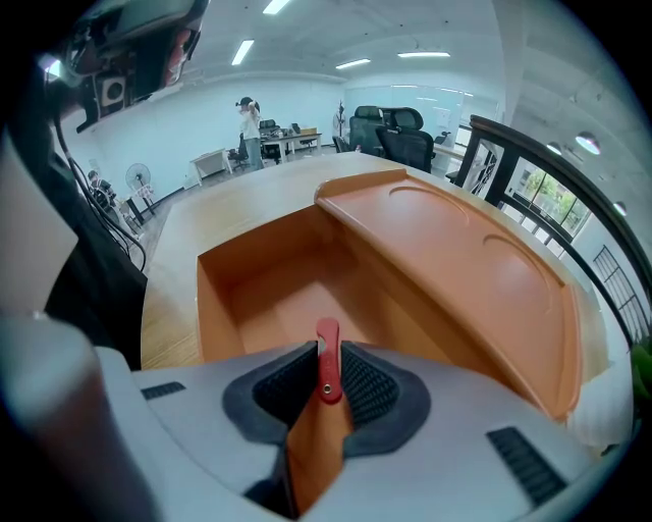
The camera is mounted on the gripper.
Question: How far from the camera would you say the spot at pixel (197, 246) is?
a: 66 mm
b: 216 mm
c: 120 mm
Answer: b

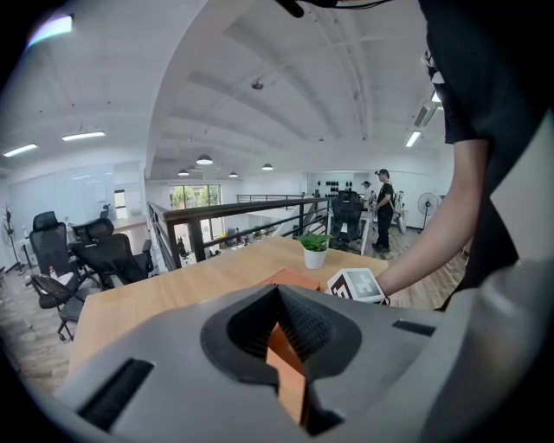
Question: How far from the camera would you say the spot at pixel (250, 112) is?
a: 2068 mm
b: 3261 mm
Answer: b

